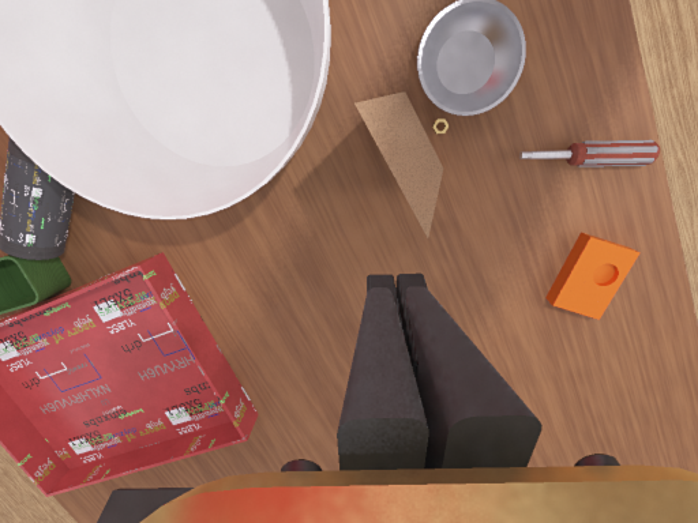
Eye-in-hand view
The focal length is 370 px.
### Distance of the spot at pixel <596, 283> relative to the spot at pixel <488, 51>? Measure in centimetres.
Around 25.3 cm

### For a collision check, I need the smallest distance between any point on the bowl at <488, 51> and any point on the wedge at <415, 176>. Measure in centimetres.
Around 1.8 cm

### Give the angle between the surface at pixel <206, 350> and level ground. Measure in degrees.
Around 90 deg

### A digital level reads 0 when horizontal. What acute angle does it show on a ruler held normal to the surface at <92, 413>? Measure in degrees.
Around 90 deg

